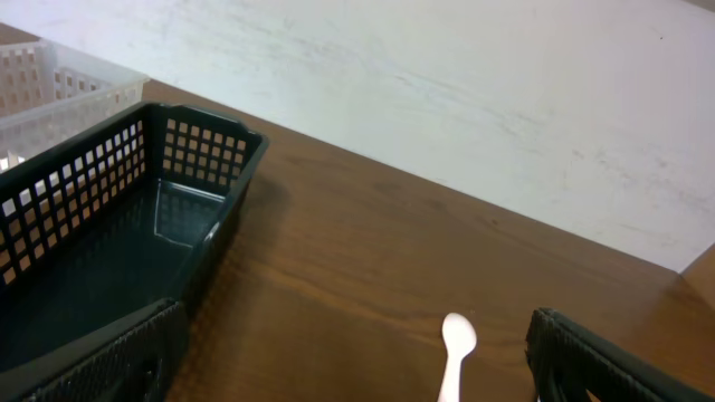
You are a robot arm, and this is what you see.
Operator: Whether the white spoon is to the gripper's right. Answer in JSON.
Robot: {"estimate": true}
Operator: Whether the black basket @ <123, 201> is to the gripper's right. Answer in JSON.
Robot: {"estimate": false}
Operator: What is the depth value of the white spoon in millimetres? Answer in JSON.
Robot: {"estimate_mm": 347}
